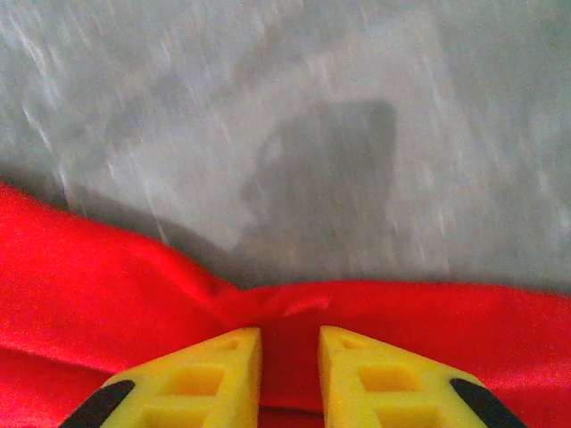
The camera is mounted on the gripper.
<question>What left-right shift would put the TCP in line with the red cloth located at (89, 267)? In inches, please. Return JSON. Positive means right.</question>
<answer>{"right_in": -2.1}</answer>
